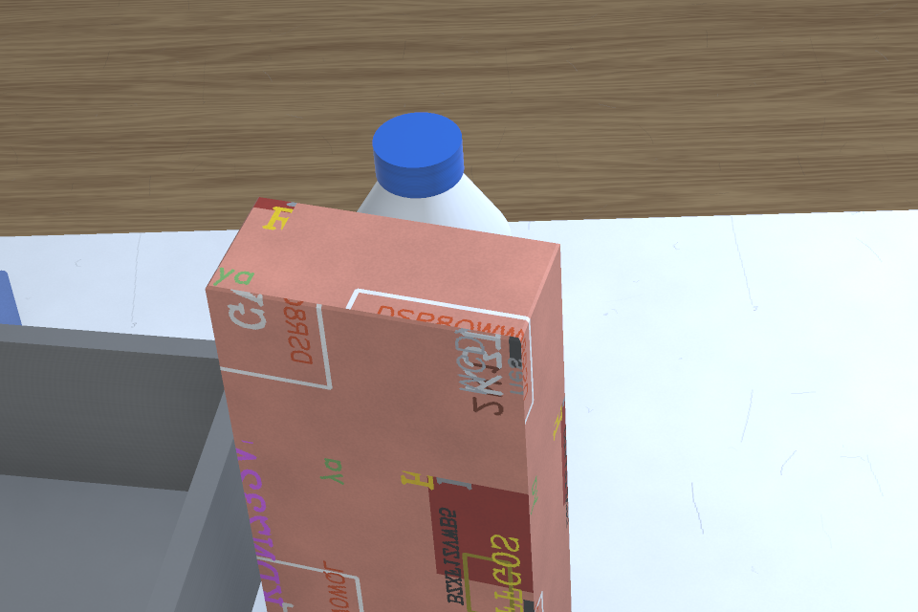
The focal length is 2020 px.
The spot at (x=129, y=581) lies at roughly 0.727 meters from the camera.
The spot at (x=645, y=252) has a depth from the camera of 0.847 meters.
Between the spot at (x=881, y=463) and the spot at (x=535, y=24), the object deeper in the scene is the spot at (x=535, y=24).
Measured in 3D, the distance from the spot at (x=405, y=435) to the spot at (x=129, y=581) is 0.183 meters.
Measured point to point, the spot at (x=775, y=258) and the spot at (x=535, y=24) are 1.341 meters apart.
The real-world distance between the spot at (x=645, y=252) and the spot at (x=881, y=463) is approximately 0.147 meters.
